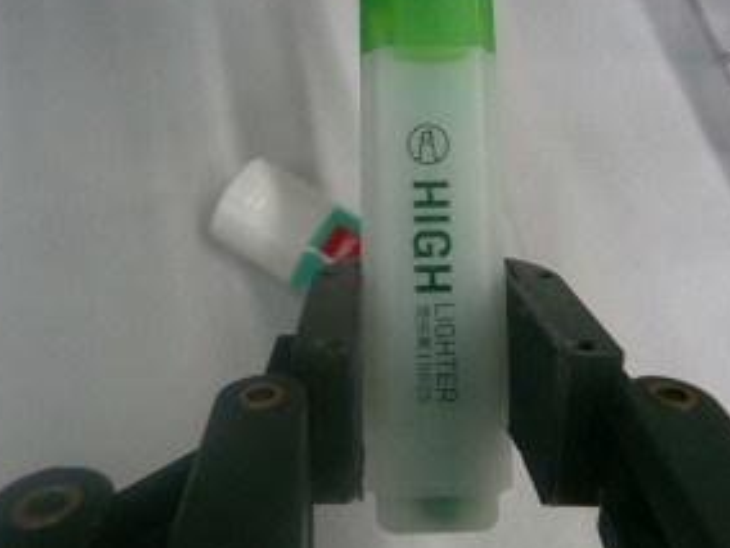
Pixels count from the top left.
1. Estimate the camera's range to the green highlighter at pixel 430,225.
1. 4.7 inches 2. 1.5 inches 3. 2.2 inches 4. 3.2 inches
4. 3.2 inches
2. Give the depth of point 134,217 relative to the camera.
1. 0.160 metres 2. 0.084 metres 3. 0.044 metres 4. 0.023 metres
1. 0.160 metres
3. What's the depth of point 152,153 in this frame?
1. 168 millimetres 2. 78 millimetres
1. 168 millimetres
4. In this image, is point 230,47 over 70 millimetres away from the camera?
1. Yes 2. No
1. Yes
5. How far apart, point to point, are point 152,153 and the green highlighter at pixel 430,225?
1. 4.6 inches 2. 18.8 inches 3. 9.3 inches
1. 4.6 inches
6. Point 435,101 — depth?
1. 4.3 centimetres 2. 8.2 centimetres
2. 8.2 centimetres
